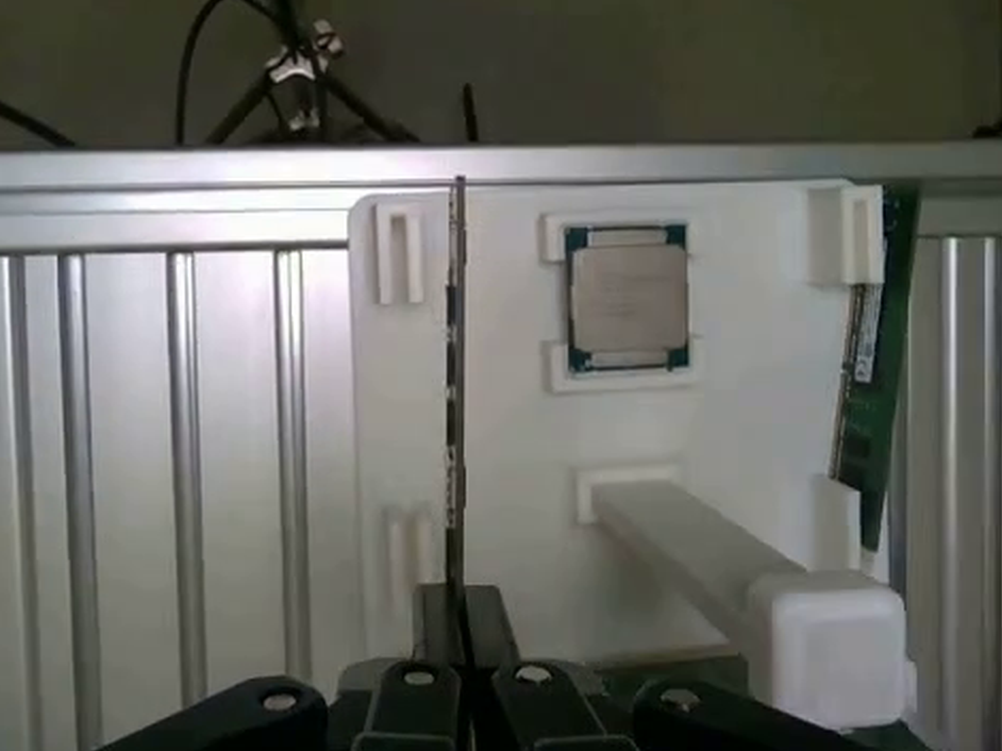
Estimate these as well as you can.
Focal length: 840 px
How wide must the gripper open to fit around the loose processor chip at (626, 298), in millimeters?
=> 44 millimeters.
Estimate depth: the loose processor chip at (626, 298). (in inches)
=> 12 inches.
